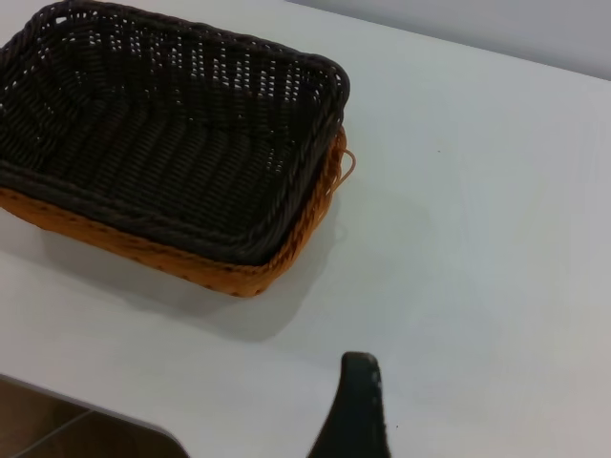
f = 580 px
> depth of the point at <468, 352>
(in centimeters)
Measured from the camera, the point at <468, 352> is 50.7 cm away.
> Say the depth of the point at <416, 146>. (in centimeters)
The camera is separated from the point at <416, 146> by 64.5 cm.
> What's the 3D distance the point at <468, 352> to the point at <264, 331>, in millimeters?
distance from the point at <468, 352> to the point at <264, 331> is roughly 178 mm
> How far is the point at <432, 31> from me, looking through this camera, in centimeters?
In this image, the depth of the point at <432, 31> is roughly 78.9 cm.
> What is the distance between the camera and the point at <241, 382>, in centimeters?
In this image, the depth of the point at <241, 382> is roughly 48.1 cm.
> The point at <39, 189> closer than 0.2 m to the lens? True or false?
False
